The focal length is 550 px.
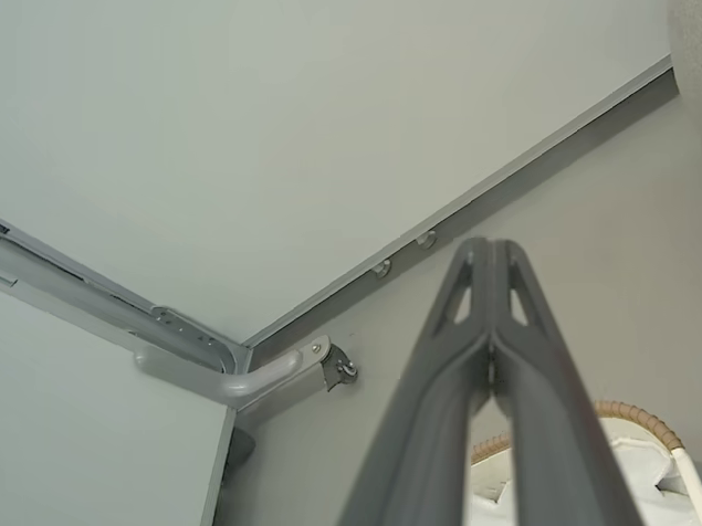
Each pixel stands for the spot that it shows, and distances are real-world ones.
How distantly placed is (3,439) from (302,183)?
0.503 m

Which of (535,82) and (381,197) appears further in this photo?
(381,197)

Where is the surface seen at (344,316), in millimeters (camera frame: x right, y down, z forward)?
(-10, 105, 1100)

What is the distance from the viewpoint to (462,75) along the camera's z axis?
72.8 centimetres

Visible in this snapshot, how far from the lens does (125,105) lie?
80.8cm

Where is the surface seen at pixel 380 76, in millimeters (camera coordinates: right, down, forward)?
(41, -257, 741)

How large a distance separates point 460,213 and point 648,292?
43.3cm

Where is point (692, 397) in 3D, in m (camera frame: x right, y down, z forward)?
(0.348, 0.141, 0.496)

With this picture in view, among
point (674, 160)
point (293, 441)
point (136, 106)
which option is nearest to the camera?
point (674, 160)

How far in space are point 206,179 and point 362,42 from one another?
1.072 feet

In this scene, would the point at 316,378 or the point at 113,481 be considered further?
the point at 316,378

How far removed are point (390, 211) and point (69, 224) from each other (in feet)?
1.675

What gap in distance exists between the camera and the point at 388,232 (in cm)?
92.4

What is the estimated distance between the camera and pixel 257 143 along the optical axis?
0.830 metres

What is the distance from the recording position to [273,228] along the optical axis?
93.8cm

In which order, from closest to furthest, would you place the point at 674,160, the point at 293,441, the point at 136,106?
the point at 674,160 < the point at 136,106 < the point at 293,441

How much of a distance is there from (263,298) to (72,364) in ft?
1.014

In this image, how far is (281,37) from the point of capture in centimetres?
72.2

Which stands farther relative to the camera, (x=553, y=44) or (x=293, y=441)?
(x=293, y=441)

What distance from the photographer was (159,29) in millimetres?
731

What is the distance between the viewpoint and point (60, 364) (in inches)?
34.06

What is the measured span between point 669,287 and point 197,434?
2.531 feet

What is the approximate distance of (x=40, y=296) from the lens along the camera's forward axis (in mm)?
897
